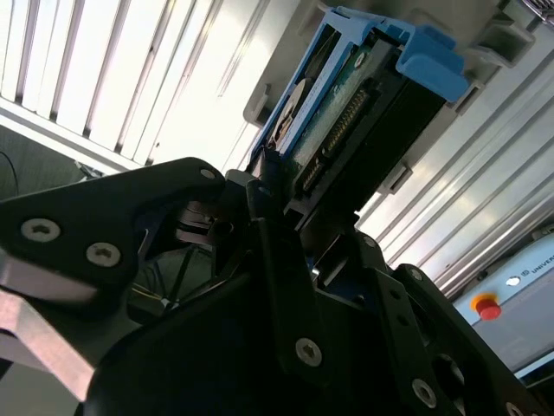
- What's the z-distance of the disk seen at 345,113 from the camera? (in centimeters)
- The disk seen at 345,113 sits about 10.9 centimeters away.
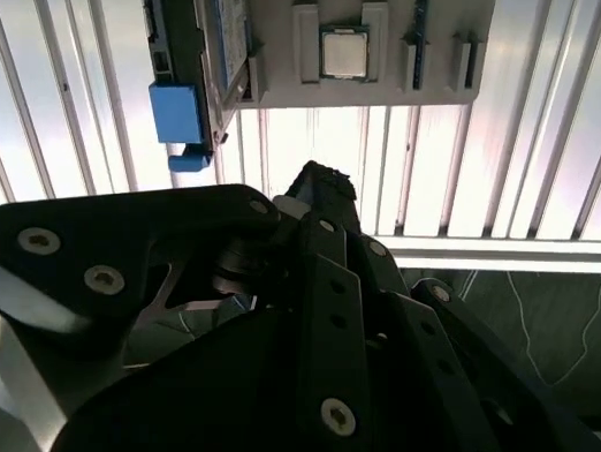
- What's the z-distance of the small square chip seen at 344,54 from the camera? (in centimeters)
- The small square chip seen at 344,54 sits about 32.2 centimeters away.
